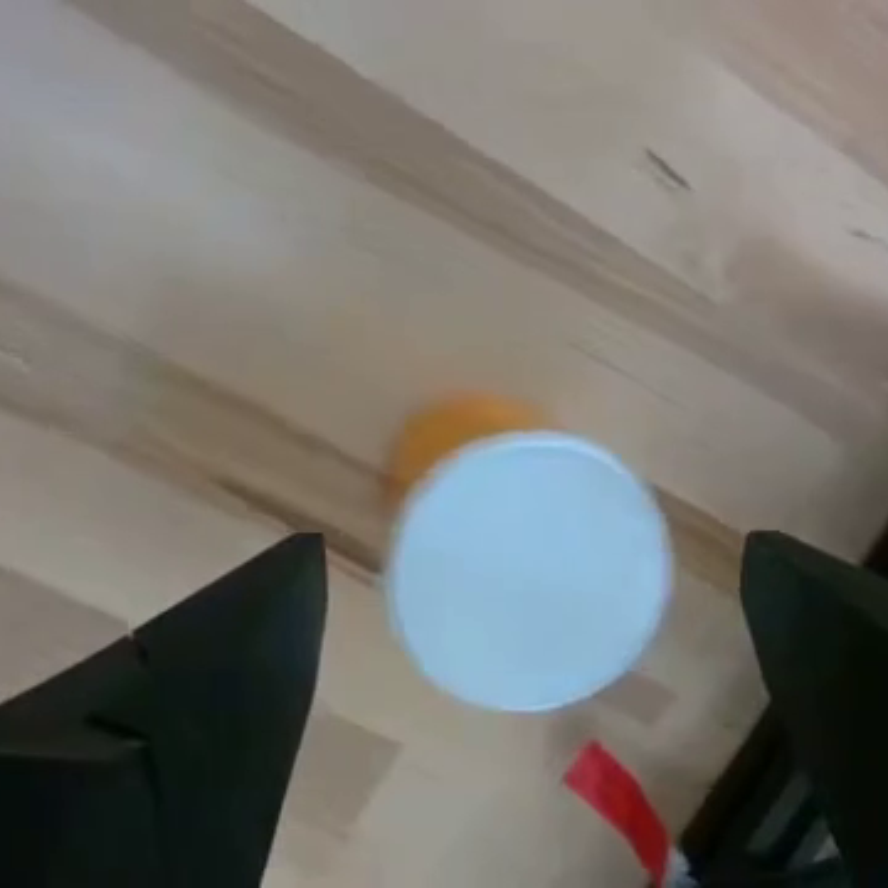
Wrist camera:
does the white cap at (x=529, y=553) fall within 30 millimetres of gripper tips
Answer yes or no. yes
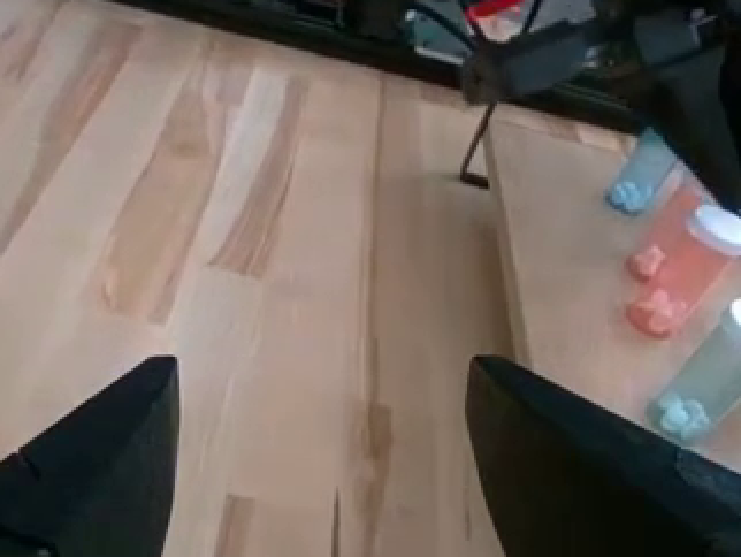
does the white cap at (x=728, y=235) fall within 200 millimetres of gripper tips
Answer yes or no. no
